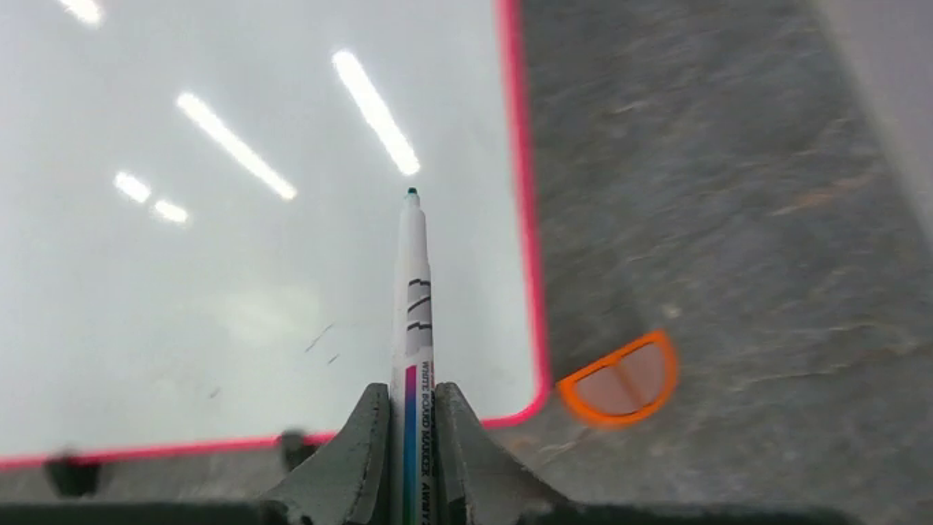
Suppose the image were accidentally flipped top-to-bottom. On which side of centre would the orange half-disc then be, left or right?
right
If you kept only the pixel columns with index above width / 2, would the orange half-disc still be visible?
yes
